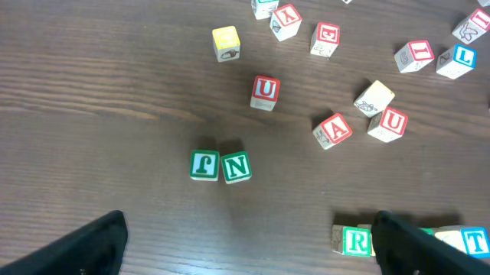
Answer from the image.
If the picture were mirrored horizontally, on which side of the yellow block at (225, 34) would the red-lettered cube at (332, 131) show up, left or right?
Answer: left
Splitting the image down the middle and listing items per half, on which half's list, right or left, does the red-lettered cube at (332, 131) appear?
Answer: right
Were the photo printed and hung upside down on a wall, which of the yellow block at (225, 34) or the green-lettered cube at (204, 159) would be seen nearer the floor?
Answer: the yellow block
